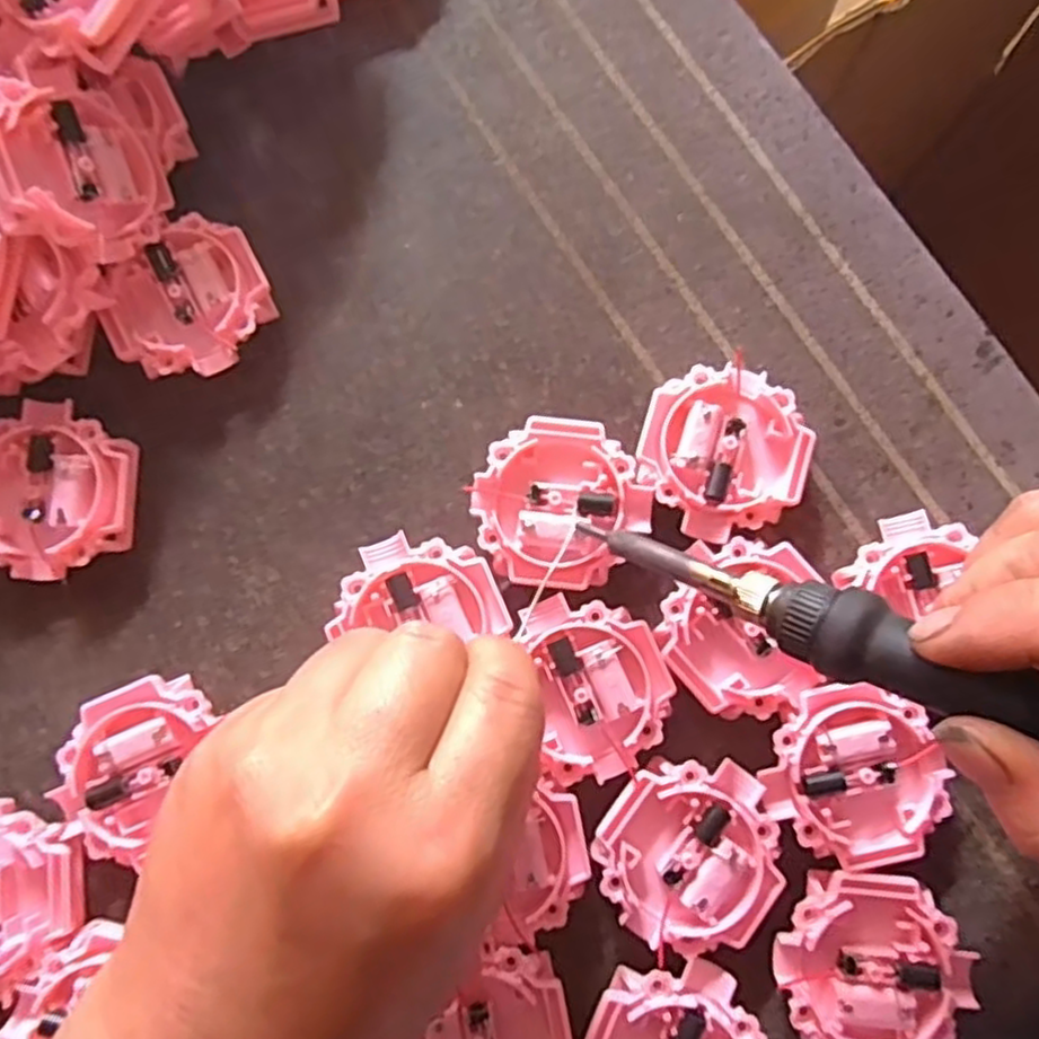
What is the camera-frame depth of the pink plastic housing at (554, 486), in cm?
25.5
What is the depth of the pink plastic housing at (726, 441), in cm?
25.8
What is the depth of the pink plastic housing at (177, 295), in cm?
26.6
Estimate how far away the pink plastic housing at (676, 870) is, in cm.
23.9
